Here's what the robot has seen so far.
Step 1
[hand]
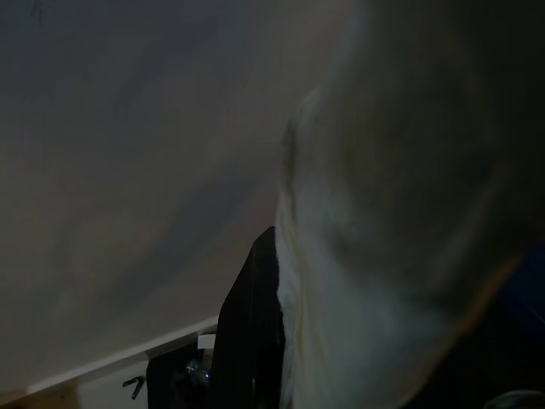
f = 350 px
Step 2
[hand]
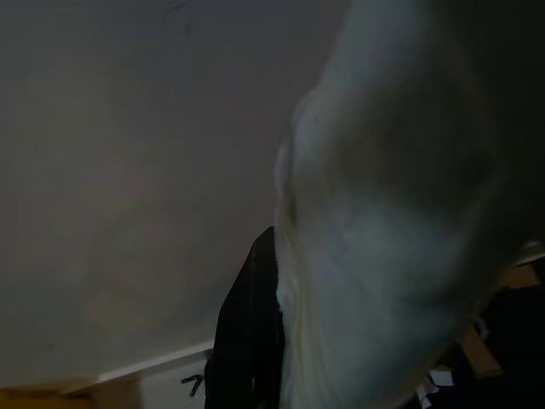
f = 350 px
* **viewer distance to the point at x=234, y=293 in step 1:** 8 cm
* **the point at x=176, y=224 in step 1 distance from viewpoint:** 39 cm
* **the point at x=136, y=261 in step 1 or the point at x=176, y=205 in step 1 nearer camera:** the point at x=176, y=205 in step 1
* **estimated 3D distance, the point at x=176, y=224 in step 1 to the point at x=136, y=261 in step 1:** 8 cm
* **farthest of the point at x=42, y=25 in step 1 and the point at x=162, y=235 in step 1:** the point at x=162, y=235 in step 1
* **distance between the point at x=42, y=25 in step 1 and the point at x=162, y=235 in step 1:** 24 cm
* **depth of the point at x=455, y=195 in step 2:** 11 cm
